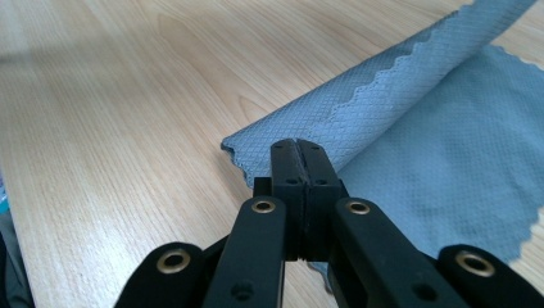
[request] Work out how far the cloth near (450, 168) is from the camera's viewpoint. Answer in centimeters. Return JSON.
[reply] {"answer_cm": 16}
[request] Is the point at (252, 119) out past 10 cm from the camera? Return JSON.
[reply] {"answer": true}
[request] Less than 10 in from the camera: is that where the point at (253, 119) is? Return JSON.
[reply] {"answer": true}
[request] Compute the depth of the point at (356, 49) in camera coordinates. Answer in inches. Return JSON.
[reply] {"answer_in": 9}
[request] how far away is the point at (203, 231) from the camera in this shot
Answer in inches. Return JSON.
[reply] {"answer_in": 5}
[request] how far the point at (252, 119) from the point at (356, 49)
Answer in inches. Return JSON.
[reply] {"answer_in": 4}
